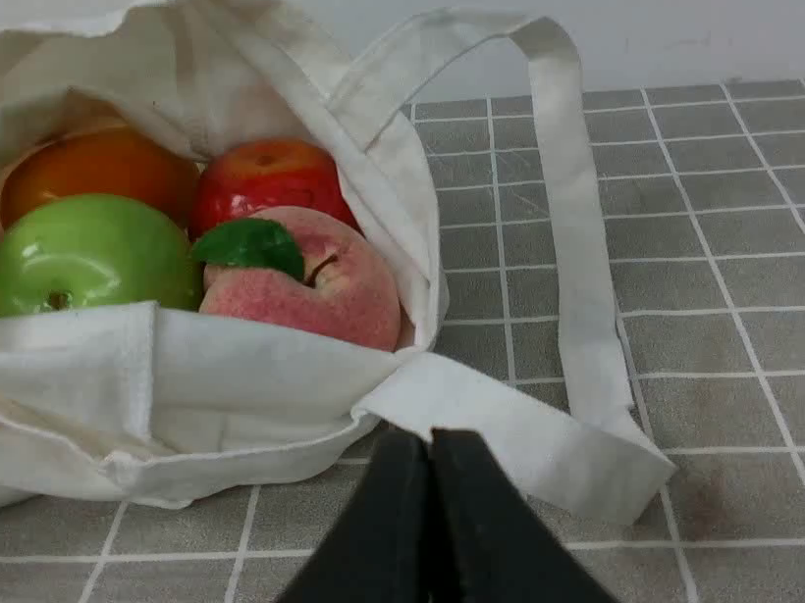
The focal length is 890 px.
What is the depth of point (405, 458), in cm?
10.5
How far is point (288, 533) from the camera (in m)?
0.289
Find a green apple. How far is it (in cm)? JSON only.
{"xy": [86, 258], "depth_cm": 28.0}
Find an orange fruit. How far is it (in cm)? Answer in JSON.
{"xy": [97, 167], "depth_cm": 32.8}
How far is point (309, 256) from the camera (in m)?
0.292
